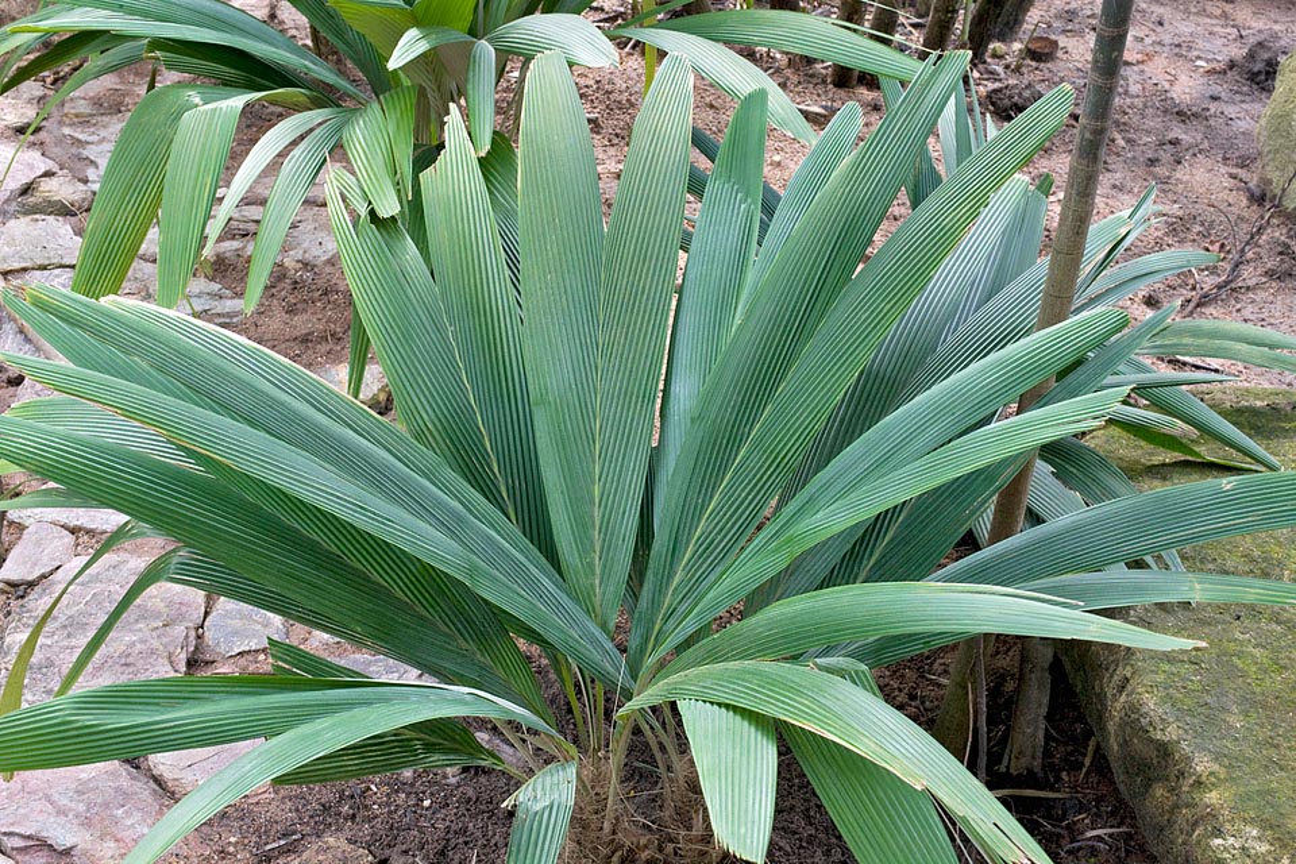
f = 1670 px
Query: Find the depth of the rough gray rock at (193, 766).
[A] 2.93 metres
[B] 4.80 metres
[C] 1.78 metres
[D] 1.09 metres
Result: C
